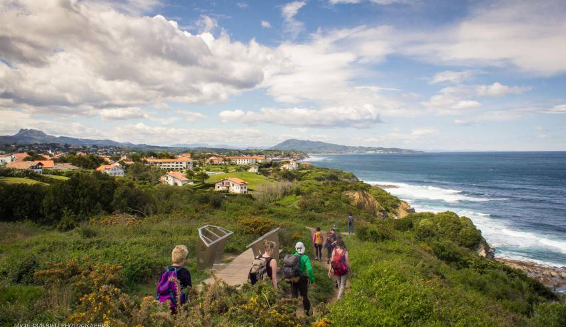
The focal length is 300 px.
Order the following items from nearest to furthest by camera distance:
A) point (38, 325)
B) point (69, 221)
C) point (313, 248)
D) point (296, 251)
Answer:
point (38, 325) → point (296, 251) → point (313, 248) → point (69, 221)

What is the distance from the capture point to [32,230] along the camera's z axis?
47.4 ft

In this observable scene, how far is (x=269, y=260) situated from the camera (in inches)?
223

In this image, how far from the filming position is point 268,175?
261 feet

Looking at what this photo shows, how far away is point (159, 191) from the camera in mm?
23156

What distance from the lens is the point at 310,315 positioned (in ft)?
15.3

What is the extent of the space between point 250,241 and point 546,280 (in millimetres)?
21879

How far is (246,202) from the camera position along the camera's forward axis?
24031 mm

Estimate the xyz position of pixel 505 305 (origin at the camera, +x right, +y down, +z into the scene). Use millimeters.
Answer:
(7156, 4560, 9742)

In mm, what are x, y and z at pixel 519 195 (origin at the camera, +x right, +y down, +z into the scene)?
(41647, 5682, 53188)

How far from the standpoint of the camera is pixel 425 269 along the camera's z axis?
9.95m

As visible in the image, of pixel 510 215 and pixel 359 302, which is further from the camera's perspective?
pixel 510 215

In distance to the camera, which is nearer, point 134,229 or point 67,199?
point 134,229

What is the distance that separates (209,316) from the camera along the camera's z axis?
3777 mm

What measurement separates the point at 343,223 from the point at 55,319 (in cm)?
1538

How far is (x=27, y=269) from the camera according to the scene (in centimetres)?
702

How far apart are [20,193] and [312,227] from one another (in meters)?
16.5

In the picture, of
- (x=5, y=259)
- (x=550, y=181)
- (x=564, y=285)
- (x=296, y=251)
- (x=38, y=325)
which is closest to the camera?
(x=38, y=325)

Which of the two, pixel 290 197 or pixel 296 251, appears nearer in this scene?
pixel 296 251

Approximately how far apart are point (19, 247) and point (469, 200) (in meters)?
56.9

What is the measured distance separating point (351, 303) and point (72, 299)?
16.9 ft

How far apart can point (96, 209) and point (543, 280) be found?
2929cm

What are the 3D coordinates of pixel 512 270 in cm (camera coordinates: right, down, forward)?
(1178, 549, 1552)
